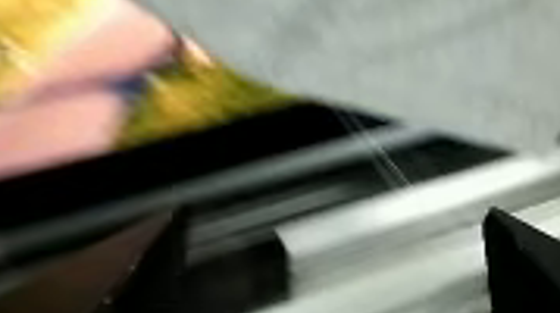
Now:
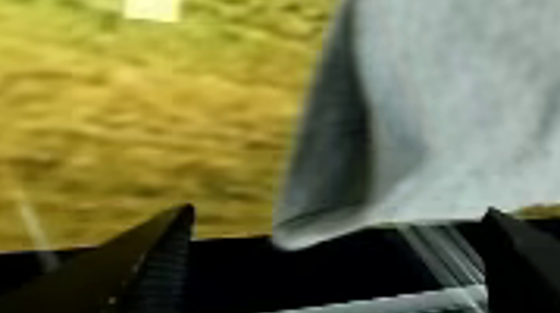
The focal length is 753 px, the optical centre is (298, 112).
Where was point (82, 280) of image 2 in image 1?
on the gripper
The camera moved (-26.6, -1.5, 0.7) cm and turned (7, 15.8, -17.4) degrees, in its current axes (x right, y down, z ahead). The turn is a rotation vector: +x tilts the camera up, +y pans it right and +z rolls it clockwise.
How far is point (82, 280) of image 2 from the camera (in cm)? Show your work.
In image 1: it moves with the camera, so can't triangulate
Depth by eye ≈ 8.6 cm
